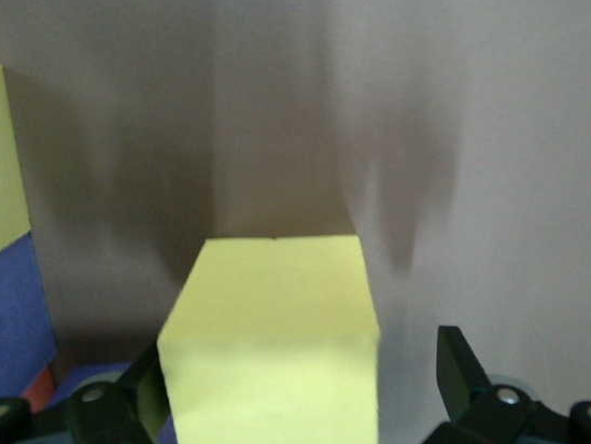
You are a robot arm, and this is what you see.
Query: How far must I translate sideways so my jaws align with the yellow block at 10,213?
Result: Left: 0.109 m
Query: How far must I translate sideways so my jaws align with the blue block at 25,349?
Result: Left: 0.113 m
Query: What's the depth of the yellow block at 10,213 in this frame?
Result: 0.150 m
Query: Give the depth of the blue block at 25,349 relative to the camera.
Result: 0.162 m
Query: Based on the wrist camera, what up or down move of the end effector aligns it with the yellow block at 10,213?
Result: Up: 0.055 m
